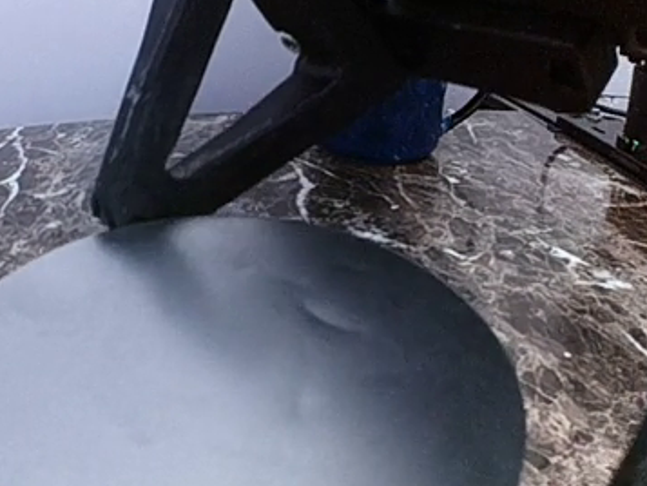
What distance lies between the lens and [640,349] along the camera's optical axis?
210 millimetres

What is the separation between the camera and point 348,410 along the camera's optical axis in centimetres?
7.5

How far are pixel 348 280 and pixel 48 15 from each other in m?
0.493

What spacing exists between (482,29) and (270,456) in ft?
0.301

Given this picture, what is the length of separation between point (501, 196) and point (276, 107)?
228 mm

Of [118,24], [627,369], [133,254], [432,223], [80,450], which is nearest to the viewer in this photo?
[80,450]

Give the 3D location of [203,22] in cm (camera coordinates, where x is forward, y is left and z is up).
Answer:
(10.8, 2.1, 4.0)

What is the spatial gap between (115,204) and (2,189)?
255 mm

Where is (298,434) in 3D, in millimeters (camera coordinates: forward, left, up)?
(71, 3, -22)

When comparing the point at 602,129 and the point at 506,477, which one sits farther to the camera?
the point at 602,129

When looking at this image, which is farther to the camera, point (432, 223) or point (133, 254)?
point (432, 223)

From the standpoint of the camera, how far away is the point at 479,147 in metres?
0.407

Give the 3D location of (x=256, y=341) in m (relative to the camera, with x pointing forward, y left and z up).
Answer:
(0.083, 0.009, -0.013)

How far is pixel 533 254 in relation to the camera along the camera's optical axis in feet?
0.895

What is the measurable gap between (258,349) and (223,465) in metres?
0.019

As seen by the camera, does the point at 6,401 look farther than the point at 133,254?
No

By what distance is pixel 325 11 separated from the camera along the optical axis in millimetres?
128

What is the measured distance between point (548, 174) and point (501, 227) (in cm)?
9.8

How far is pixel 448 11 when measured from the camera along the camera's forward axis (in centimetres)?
12.5

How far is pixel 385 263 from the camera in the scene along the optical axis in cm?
10.1

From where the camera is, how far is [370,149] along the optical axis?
1.194 feet

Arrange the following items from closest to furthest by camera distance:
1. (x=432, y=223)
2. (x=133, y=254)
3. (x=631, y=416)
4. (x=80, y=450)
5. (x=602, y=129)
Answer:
(x=80, y=450) → (x=133, y=254) → (x=631, y=416) → (x=432, y=223) → (x=602, y=129)

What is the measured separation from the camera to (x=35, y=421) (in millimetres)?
68
